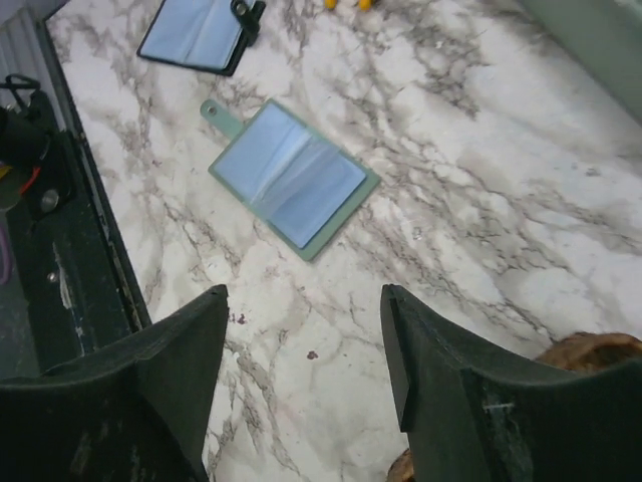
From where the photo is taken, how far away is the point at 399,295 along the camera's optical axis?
0.134 m

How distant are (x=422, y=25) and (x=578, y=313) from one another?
30.5cm

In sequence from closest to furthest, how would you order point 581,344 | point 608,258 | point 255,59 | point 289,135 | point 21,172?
point 581,344 < point 608,258 < point 289,135 < point 255,59 < point 21,172

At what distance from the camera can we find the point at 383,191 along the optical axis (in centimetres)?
36.4

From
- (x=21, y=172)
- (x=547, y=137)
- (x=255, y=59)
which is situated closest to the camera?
(x=547, y=137)

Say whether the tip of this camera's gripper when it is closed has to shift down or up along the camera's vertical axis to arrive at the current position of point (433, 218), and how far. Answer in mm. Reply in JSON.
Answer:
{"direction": "up", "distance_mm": 42}

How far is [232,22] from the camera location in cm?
46.4

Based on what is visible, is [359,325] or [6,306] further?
[6,306]

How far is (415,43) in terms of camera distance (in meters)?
0.391

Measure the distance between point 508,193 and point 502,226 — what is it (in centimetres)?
2.9

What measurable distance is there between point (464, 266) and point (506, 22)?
0.237 metres

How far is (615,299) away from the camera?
28.7cm

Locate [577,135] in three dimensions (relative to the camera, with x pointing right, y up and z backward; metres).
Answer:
(0.210, 0.090, -0.323)

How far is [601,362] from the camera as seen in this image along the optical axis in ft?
0.735

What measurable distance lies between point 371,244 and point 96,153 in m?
0.381

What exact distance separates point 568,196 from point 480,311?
11.7 centimetres

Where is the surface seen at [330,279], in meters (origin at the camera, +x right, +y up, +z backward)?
(0.006, -0.033, -0.360)

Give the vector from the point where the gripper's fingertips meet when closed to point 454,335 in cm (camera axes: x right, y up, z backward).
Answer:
(3.7, -0.3, 5.5)

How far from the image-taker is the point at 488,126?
34.8cm

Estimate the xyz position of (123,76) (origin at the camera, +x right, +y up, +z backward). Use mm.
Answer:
(-266, 222, -517)

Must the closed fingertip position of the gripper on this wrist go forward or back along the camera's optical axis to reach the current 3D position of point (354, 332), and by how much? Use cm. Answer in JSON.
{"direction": "forward", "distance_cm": 19.2}

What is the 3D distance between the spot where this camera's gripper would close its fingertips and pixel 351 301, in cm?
20.4

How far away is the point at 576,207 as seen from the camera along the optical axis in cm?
31.0

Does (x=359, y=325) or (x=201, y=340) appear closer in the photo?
(x=201, y=340)

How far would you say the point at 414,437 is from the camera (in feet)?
0.372

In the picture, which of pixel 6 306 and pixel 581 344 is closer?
pixel 581 344

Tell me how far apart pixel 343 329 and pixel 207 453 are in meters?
0.171
